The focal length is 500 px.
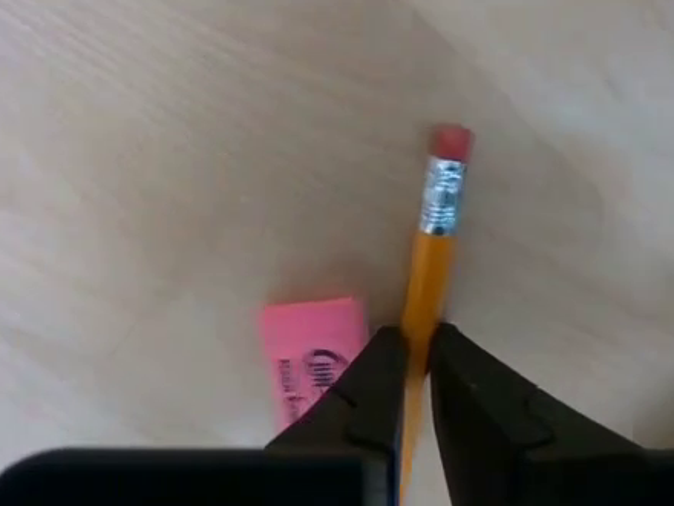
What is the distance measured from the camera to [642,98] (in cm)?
9.0

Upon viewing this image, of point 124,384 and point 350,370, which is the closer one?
point 350,370

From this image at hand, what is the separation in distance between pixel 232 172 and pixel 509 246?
0.192 feet

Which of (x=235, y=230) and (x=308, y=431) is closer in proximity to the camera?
(x=308, y=431)

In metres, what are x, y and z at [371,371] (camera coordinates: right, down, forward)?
(0.006, 0.019, 0.079)

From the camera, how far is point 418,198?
9.9cm

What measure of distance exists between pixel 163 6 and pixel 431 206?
5.9 cm

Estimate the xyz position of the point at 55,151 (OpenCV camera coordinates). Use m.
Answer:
(-0.054, -0.019, 0.097)

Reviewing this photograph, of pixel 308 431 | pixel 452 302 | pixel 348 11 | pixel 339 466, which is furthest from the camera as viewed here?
pixel 452 302

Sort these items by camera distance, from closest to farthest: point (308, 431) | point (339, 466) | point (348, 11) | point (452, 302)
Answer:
point (339, 466) < point (308, 431) < point (348, 11) < point (452, 302)

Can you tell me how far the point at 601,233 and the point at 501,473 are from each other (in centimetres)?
6.1

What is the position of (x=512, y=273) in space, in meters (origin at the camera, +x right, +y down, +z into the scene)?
(0.038, 0.004, 0.104)

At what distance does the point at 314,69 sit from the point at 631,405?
0.11 m

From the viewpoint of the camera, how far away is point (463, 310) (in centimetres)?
10.8

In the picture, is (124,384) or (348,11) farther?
(124,384)

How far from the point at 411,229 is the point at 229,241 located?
0.04 metres

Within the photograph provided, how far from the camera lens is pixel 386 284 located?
0.348 feet

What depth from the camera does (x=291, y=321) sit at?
104 millimetres

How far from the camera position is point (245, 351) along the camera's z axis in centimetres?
11.4

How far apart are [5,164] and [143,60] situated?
3.5 centimetres

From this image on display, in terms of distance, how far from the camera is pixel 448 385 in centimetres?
8.4

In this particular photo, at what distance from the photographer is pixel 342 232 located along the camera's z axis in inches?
4.02

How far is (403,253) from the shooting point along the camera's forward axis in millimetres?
103
